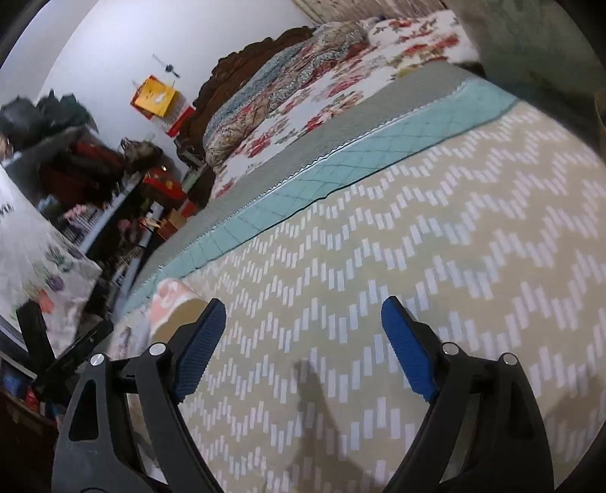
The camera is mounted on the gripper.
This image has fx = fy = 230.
Is pixel column 348, row 254 less than 10 centimetres away from where the picture was taken? Answer: no
Check if pixel column 153, row 131 is closer to camera than pixel column 474, row 96. Answer: no
What's the as-the-crow-flies distance from pixel column 153, row 131 to pixel column 474, row 96? Roughly is fine. Don't use digits. Answer: two hundred fifty-one centimetres
Hey, which is nearer the camera, pixel column 239, row 108 or pixel column 463, row 306? Answer: pixel column 463, row 306
